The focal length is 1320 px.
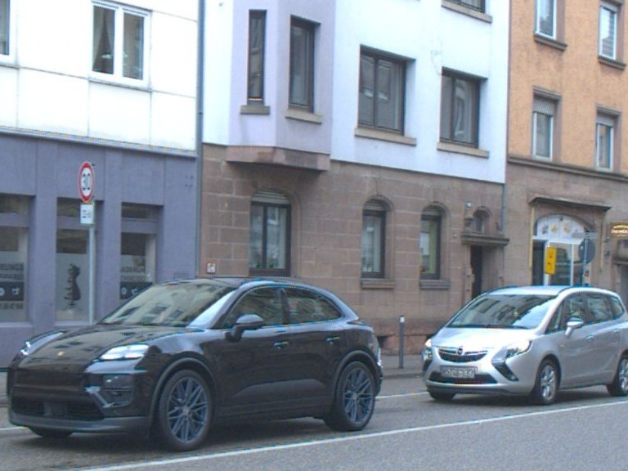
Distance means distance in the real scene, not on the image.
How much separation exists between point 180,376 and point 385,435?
118 inches

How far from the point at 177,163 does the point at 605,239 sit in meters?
20.9

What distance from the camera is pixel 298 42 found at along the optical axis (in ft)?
93.1

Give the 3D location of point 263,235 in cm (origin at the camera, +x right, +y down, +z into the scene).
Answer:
(-104, 1, 2720)

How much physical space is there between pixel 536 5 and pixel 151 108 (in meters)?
15.8

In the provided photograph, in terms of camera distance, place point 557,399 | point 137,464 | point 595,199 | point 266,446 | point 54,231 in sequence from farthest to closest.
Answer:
point 595,199 > point 54,231 > point 557,399 > point 266,446 > point 137,464

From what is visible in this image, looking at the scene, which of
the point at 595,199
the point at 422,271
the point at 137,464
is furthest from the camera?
the point at 595,199

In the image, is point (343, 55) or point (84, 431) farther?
point (343, 55)

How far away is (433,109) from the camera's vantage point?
31990 millimetres

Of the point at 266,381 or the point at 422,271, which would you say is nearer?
the point at 266,381

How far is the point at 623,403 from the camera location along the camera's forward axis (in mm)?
19064

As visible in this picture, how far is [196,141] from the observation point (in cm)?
2479

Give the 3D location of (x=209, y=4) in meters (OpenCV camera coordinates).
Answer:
(-1.98, -4.19, 25.18)

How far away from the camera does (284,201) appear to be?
90.7ft

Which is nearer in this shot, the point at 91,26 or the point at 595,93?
the point at 91,26

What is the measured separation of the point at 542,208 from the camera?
3696 centimetres

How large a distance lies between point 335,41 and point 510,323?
392 inches

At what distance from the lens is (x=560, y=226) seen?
38.3 meters

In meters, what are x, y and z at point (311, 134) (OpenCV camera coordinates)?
(-0.06, -1.94, 26.81)

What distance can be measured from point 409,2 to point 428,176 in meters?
3.93

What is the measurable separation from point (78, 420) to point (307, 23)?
52.4 feet

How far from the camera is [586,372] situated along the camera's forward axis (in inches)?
780

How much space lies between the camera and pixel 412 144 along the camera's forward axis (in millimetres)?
31154
